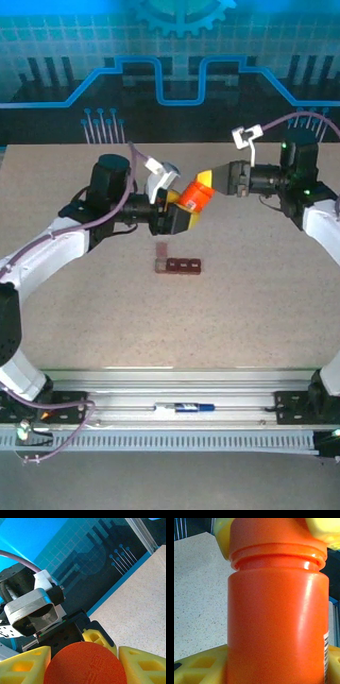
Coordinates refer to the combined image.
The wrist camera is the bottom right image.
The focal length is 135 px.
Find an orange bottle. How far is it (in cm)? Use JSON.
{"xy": [274, 622], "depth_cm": 4.8}
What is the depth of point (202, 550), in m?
0.54
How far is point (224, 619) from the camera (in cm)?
37.3
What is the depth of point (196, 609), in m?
0.36
